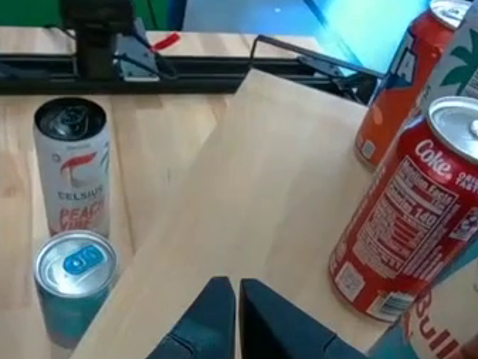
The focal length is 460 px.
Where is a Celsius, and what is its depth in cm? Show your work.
Position in the image: (70, 163)
Edge pixels: (39, 168), (109, 168)
Size in the image = 109 - 39 = 70 px
True size ≈ 5.5 cm
Depth = focal length × true size / size in the image = 460 × 5.5 / 70 = 36.1 cm
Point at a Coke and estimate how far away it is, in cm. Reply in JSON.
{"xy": [431, 206], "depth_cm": 20.4}
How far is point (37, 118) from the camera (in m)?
0.345
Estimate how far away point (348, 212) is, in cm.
33.8
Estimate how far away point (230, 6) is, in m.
2.869
